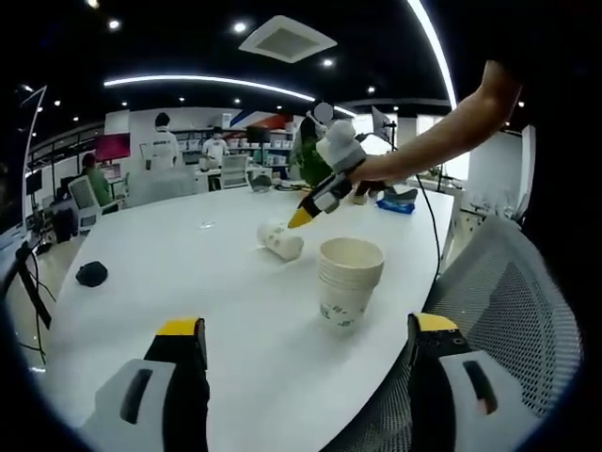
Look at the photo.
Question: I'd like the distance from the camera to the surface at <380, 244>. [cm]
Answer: 48.5 centimetres

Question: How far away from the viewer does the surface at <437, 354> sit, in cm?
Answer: 5.8 centimetres

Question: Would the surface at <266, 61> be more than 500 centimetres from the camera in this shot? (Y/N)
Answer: N

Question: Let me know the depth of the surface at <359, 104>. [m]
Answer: 4.846 metres

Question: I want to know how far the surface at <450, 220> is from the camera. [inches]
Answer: 28.8 inches

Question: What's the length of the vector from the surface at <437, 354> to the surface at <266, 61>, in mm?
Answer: 4289 millimetres

